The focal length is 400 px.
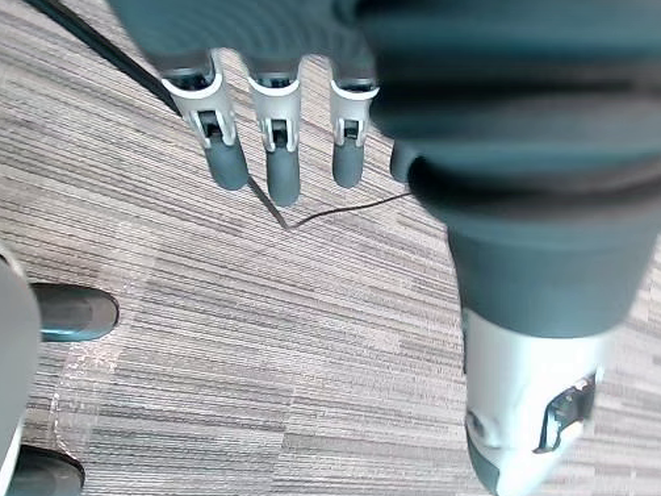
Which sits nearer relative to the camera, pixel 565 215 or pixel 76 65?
pixel 565 215

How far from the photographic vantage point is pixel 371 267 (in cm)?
71.2

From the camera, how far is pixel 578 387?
126mm

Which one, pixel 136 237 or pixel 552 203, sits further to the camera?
pixel 136 237

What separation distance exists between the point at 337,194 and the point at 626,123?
626 millimetres

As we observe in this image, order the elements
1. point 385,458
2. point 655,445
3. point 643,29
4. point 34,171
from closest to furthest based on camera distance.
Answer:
1. point 643,29
2. point 34,171
3. point 385,458
4. point 655,445

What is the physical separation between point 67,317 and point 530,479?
1.693 feet

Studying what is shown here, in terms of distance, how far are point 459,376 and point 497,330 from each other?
719 millimetres

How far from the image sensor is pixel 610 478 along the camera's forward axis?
3.049 feet

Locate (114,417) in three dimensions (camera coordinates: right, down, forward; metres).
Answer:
(-0.285, 0.225, 0.536)

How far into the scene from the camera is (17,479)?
468 mm

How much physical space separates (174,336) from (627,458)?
114.0 centimetres

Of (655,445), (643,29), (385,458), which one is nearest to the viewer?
(643,29)

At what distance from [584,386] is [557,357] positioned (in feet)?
0.068

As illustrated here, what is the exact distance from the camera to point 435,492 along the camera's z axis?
0.728m

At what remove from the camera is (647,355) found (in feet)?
3.369

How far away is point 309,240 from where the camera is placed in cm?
67.0

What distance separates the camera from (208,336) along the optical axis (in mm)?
592

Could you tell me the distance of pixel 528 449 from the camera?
0.140 metres

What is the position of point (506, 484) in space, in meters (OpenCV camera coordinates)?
(0.072, 0.097, 0.155)

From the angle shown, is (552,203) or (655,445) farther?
(655,445)

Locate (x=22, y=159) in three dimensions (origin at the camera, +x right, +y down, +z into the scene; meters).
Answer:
(-0.378, -0.108, 0.522)

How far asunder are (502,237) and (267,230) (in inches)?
22.65
